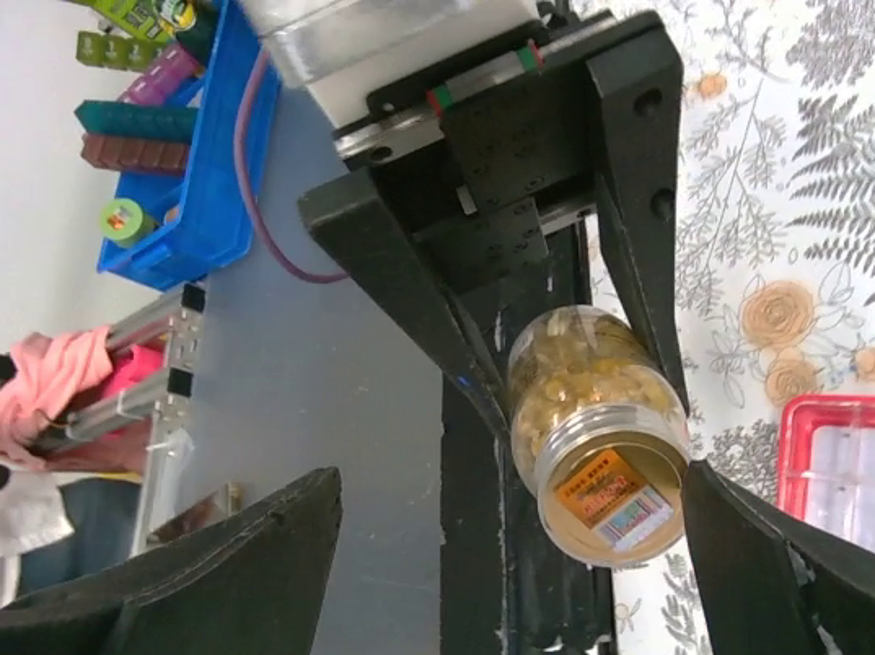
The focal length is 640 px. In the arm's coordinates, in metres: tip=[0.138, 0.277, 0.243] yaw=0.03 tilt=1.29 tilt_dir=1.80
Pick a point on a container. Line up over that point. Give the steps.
Container: at (600, 427)
Going straight down, the gripper lands at: (529, 486)
Error right in the picture ≈ 0.019 m
Error up in the picture ≈ 0.011 m
Picture right, in the arm's axes = (cos(yaw), sin(yaw)) = (cos(0.03), sin(0.03)) = (1.000, 0.030)
Picture up, in the arm's axes = (-sin(yaw), cos(yaw)) = (-0.030, 1.000)
Move = error right × picture right + error up × picture up = 0.019 × (1.000, 0.030) + 0.011 × (-0.030, 1.000) = (0.019, 0.012) m
Target = tip + move = (0.138, 0.277) + (0.019, 0.012) = (0.157, 0.289) m
Length of the move = √(0.019² + 0.012²) = 0.022 m
Lined up already (within 0.02 m)? 0.022 ≥ 0.02, so no
